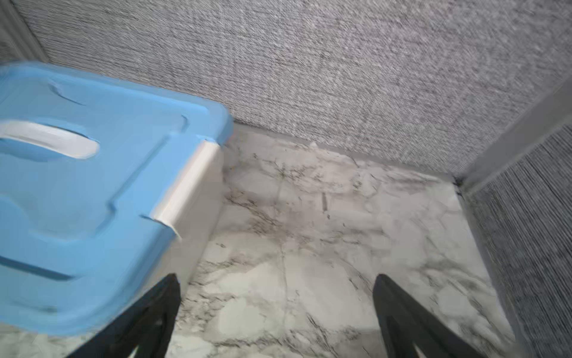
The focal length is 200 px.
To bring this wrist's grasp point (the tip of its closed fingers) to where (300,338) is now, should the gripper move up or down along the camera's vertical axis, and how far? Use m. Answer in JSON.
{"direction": "down", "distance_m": 0.155}

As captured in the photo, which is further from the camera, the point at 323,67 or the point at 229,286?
the point at 323,67

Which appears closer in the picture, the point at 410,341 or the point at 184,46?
the point at 410,341

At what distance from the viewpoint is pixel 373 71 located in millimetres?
408

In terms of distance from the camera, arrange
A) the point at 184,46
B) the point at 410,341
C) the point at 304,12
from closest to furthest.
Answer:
the point at 410,341
the point at 304,12
the point at 184,46

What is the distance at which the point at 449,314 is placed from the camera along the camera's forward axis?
11.67 inches

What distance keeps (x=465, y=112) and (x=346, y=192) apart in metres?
0.289

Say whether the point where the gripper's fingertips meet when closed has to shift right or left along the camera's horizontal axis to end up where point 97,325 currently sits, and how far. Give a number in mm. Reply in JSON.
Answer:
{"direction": "left", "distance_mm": 109}

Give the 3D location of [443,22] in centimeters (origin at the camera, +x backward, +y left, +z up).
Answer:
(-33.3, -27.7, 23.2)

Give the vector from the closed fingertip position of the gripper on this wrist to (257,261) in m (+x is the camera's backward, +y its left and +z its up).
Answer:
(-0.226, 0.031, -0.083)

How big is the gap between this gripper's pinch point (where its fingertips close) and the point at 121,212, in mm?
141

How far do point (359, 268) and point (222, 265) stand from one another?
0.723 feet

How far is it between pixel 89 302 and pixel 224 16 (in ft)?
1.547

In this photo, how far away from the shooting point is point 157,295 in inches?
3.11

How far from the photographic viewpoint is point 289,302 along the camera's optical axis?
28.9 centimetres

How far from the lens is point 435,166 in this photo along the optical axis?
1.655ft

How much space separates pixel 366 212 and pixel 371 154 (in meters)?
0.191

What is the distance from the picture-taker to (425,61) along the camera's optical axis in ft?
1.231

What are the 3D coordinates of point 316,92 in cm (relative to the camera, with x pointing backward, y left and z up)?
(-46.5, -9.1, 17.1)

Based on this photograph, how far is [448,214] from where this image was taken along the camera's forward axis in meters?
0.409

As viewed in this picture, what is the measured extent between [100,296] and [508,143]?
2.196 ft

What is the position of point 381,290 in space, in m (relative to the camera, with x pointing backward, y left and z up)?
(-0.089, -0.046, -0.050)

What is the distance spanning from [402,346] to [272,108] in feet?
1.615

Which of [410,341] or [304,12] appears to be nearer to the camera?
[410,341]

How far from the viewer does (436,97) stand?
0.409 meters

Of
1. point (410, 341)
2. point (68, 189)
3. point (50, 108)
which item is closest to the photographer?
point (410, 341)

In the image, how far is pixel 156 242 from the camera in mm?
151
